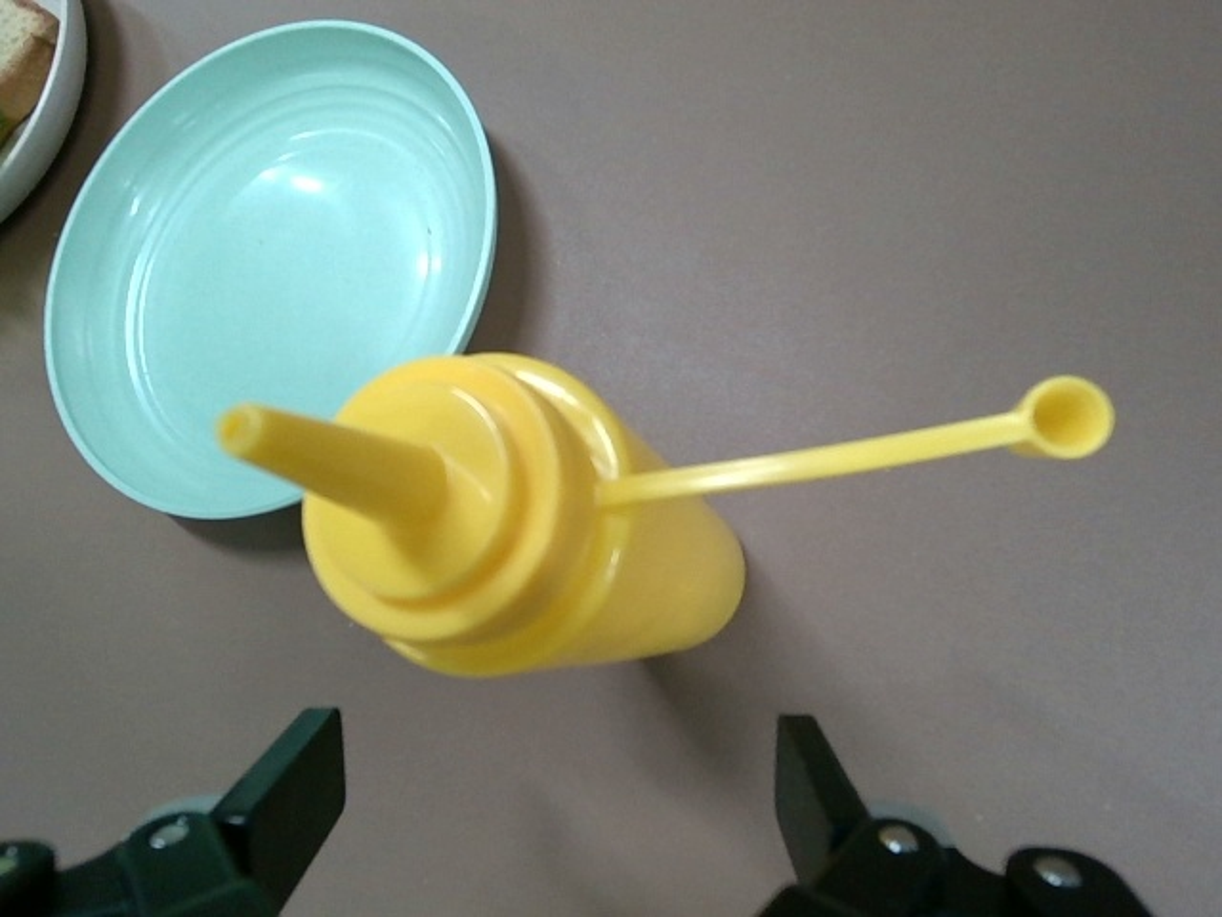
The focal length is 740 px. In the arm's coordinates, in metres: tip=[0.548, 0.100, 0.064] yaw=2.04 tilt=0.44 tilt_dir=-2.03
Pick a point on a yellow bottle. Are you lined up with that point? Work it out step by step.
Yellow bottle: pixel (461, 533)
Spot straight below the gripper: (640, 702)
Gap right in the picture ≈ 0.015 m, ignoring height (the point only appears left of the landing spot because of the viewpoint)
Gap up in the picture ≈ 0.033 m
Picture right, in the arm's axes = (cos(yaw), sin(yaw)) = (cos(2.04), sin(2.04)) = (-0.452, 0.892)
Picture up, in the arm's axes = (-sin(yaw), cos(yaw)) = (-0.892, -0.452)
Move = gap right × picture right + gap up × picture up = 0.015 × (-0.452, 0.892) + 0.033 × (-0.892, -0.452) = (-0.036, -0.002) m
New position = tip + move = (0.548, 0.100) + (-0.036, -0.002) = (0.512, 0.098) m
Length of the move = √((-0.036)² + (-0.002)²) = 0.036 m
Lined up (within 0.02 m)? 0.036 ≥ 0.02, so no
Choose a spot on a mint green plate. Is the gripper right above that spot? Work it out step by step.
Mint green plate: pixel (277, 239)
Spot straight below the gripper: (640, 702)
Gap right in the picture ≈ -0.147 m
Gap up in the picture ≈ 0.180 m
Picture right, in the arm's axes = (cos(yaw), sin(yaw)) = (cos(2.04), sin(2.04)) = (-0.452, 0.892)
Picture up, in the arm's axes = (-sin(yaw), cos(yaw)) = (-0.892, -0.452)
Move = gap right × picture right + gap up × picture up = -0.147 × (-0.452, 0.892) + 0.180 × (-0.892, -0.452) = (-0.094, -0.212) m
New position = tip + move = (0.548, 0.100) + (-0.094, -0.212) = (0.454, -0.112) m
Length of the move = √((-0.094)² + (-0.212)²) = 0.232 m
Lined up (within 0.02 m)? 0.232 ≥ 0.02, so no
